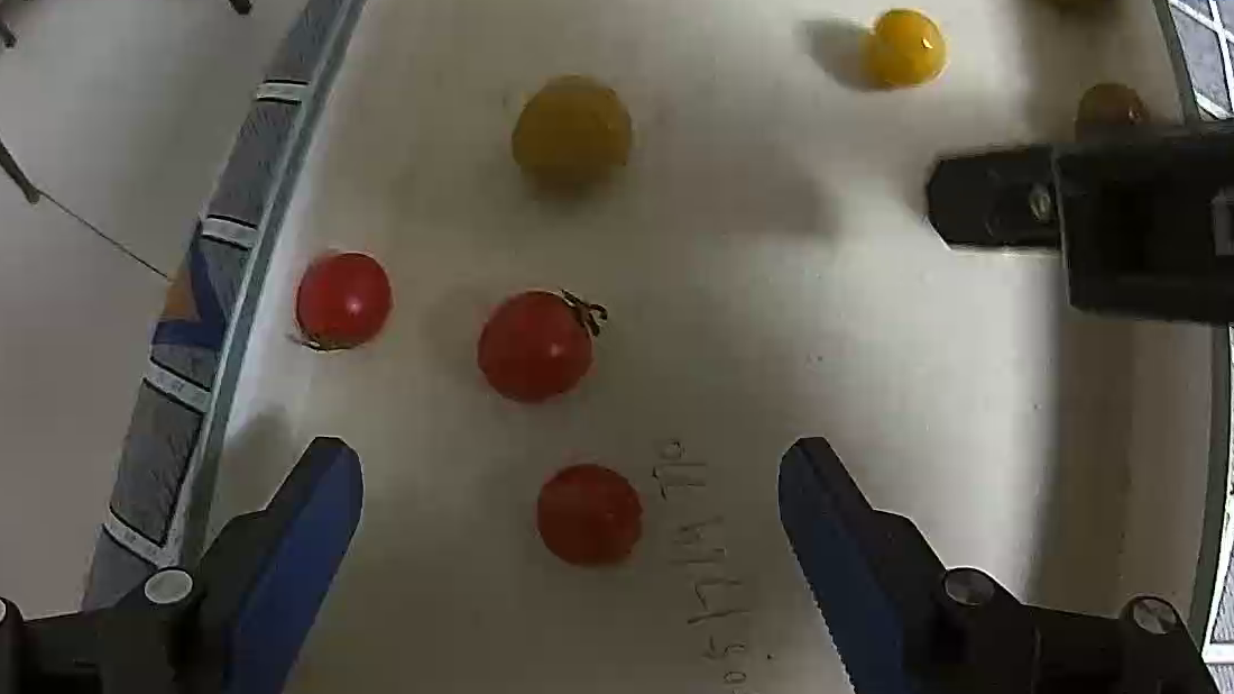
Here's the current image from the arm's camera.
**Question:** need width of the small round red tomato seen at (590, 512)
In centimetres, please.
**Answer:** ~1.9 cm

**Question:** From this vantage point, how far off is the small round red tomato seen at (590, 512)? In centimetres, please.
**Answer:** ~11.9 cm

